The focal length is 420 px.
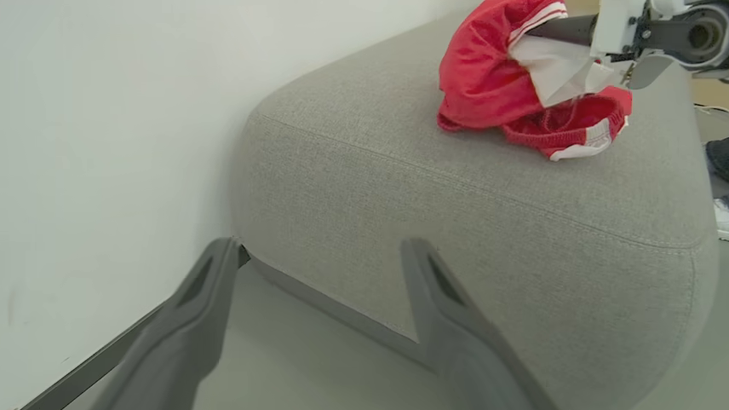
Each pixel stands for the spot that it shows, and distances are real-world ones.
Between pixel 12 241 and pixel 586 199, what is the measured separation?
531 mm

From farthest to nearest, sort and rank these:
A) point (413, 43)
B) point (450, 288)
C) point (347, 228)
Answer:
point (413, 43) → point (347, 228) → point (450, 288)

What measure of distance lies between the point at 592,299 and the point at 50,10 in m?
0.526

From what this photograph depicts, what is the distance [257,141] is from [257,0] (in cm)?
18.4

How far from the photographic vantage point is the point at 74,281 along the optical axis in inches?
17.29

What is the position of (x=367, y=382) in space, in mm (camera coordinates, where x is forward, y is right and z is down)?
(567, 5, 238)

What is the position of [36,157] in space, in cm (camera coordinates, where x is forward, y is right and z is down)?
(35.3, -30.2, -4.4)

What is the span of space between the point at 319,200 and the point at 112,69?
253 millimetres

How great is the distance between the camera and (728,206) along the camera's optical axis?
86.7 centimetres

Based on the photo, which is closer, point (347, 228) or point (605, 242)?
point (605, 242)

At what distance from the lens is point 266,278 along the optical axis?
69.8 cm

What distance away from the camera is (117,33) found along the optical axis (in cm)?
37.4

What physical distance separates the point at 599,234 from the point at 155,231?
493mm

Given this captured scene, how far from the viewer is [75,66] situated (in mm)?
352

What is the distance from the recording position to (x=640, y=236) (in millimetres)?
364

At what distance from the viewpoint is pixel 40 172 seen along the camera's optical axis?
362mm

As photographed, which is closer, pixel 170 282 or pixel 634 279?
pixel 634 279

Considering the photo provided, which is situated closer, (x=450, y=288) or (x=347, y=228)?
(x=450, y=288)

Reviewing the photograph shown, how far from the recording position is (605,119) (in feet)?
1.265

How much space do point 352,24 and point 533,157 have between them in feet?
1.454

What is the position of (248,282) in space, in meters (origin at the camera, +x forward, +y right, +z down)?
(0.683, -0.192, 0.129)

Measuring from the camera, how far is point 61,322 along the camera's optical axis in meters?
0.444

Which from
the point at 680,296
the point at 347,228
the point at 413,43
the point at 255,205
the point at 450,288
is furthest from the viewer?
the point at 413,43
